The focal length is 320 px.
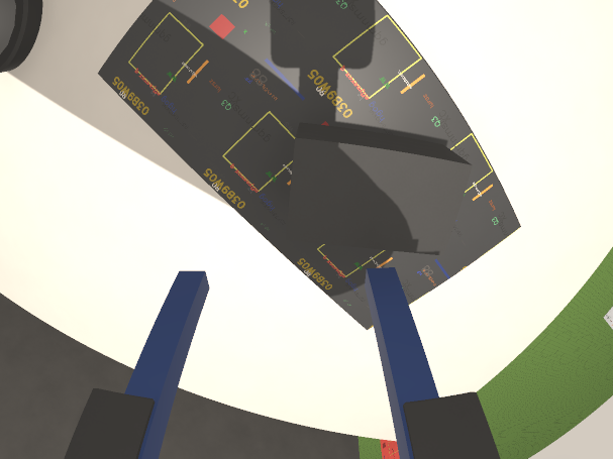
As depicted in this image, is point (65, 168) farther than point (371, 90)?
Yes

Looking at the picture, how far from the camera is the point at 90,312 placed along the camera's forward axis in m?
0.297

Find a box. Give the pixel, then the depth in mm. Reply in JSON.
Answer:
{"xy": [282, 77], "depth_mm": 134}

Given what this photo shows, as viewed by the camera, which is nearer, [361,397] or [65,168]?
[65,168]

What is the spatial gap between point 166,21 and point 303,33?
0.065 metres

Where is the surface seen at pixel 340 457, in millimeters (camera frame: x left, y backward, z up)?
(-65, -507, -435)

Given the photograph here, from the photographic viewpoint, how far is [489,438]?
0.061 m

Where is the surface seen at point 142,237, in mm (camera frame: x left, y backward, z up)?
(138, -248, -7)

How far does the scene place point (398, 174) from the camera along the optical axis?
0.390 ft

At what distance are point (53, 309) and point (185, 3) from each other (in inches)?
14.70

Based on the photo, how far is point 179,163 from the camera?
218 mm

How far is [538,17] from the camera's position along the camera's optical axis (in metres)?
0.153

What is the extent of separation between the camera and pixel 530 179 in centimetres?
21.4

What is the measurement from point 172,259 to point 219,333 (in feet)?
0.299

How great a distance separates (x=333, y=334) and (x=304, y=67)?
0.238m

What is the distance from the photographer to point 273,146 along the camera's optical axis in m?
0.149

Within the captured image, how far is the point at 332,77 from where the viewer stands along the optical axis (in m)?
0.133

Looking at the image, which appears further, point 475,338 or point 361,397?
point 361,397
